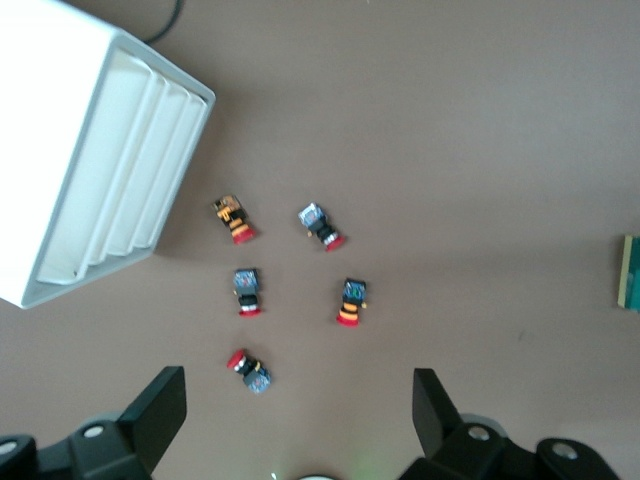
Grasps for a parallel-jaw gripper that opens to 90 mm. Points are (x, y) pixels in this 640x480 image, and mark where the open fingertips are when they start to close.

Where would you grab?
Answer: [[309, 237], [333, 217]]

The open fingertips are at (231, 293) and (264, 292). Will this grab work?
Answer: Yes

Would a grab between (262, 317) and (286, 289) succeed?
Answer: No

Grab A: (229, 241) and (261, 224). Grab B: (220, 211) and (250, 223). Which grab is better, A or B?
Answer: A

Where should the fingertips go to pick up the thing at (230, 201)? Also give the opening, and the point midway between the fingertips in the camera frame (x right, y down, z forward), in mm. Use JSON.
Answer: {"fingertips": [[222, 226], [248, 208]], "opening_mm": 53, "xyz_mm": [-143, -43, 634]}

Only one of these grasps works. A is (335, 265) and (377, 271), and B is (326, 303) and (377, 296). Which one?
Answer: B

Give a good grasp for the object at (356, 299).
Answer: [[336, 297], [367, 303]]

